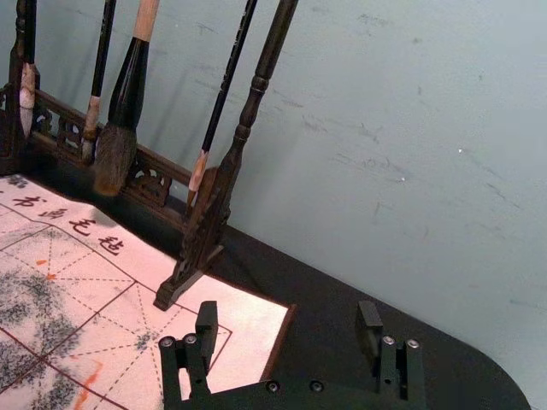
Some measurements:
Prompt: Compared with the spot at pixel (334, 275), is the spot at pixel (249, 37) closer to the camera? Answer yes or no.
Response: yes

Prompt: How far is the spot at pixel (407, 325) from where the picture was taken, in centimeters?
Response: 40.2 cm

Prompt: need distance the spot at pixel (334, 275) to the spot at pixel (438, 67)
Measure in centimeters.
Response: 26.6 cm

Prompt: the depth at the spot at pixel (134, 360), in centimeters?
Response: 24.4 cm

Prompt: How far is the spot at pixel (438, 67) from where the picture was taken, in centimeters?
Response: 33.3 cm

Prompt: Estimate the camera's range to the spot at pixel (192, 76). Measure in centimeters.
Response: 41.0 cm

